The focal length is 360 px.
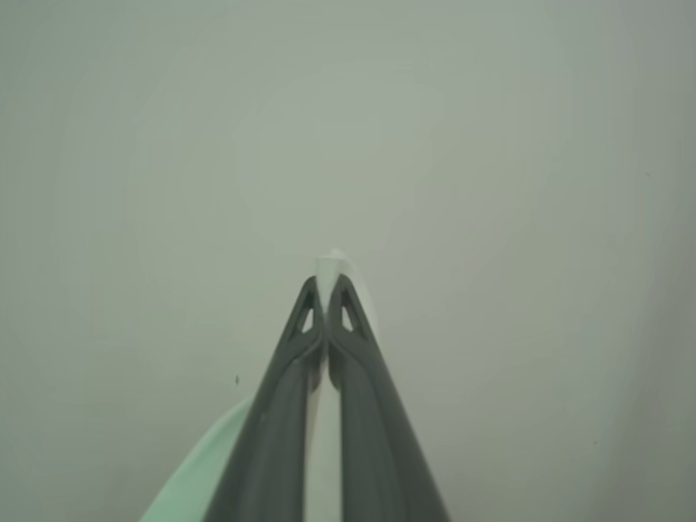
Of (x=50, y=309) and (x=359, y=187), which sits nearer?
(x=50, y=309)

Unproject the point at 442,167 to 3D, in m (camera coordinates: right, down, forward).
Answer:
(0.111, -0.110, 0.426)

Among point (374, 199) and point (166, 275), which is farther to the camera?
point (374, 199)

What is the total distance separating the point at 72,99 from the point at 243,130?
17.0 cm

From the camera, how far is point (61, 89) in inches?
12.61

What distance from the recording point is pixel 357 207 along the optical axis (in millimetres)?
405

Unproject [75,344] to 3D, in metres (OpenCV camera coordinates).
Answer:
(-0.229, 0.070, 0.270)

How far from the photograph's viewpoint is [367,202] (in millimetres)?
407

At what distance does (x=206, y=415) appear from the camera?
0.33m

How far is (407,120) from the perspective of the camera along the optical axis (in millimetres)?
411

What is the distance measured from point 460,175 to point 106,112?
0.39 m

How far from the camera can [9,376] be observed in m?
0.25

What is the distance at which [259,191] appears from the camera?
14.81 inches

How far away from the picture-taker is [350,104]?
394 millimetres

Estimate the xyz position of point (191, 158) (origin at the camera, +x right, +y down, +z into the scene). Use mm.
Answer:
(-164, -108, 357)

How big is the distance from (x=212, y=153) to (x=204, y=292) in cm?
14.8

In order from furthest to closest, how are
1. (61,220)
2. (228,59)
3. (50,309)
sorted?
(228,59), (61,220), (50,309)

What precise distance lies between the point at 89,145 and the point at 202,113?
117mm

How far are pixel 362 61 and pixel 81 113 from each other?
298mm

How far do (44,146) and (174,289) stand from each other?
188 mm

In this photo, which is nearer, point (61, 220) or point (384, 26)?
point (61, 220)

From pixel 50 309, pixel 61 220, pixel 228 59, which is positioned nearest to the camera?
pixel 50 309

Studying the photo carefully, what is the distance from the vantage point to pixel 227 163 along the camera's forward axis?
0.37 meters
